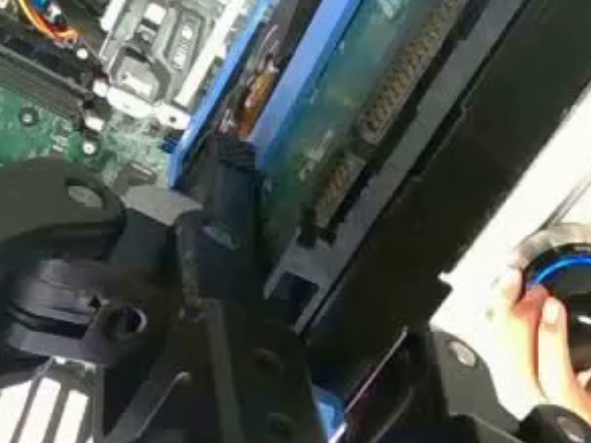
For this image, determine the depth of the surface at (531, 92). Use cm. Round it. 11
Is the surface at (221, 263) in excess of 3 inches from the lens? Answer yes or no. yes
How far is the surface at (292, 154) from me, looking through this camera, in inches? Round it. 5
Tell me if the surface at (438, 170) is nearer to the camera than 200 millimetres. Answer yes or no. yes
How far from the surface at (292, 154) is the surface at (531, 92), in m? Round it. 0.04
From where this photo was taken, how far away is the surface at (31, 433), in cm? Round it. 51
